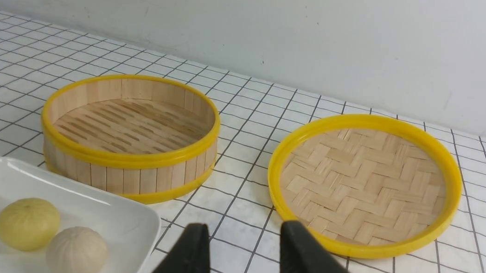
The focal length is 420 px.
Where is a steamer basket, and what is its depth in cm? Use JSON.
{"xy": [131, 125], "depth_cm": 59.1}
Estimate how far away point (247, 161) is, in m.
0.597
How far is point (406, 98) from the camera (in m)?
0.780
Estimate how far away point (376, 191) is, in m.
0.523
